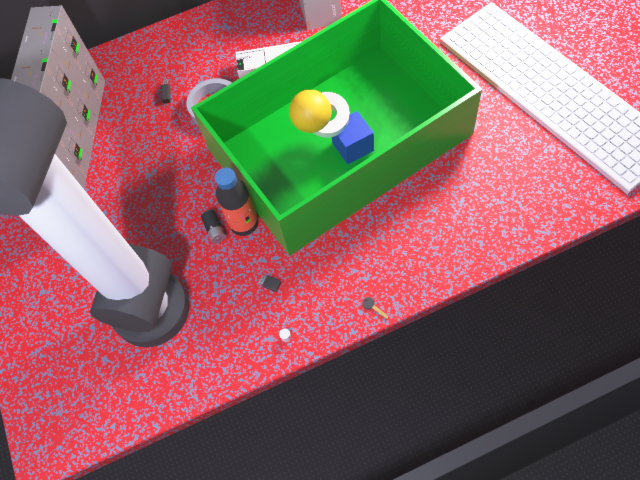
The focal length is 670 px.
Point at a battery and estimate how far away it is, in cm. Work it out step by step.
Pixel: (213, 226)
Endpoints: (207, 211), (219, 241)
Span in pixels = √((219 − 207)² + (241 − 211)²) = 32 px
Physical span ≈ 5.4 cm
Depth = focal length × physical span / span in pixels = 670 × 5.4 / 32 = 113.1 cm
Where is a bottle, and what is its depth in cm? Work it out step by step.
Pixel: (235, 202)
Endpoints: (221, 207), (249, 195)
Span in pixels = √((249 − 221)² + (207 − 195)²) = 30 px
Physical span ≈ 4.5 cm
Depth = focal length × physical span / span in pixels = 670 × 4.5 / 30 = 100.5 cm
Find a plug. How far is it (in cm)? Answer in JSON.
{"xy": [270, 283], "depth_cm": 104.7}
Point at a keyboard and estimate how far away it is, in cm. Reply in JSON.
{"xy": [552, 92], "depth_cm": 114.8}
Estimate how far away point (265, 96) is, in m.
1.154
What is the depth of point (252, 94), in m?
1.129
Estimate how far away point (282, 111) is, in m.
1.200
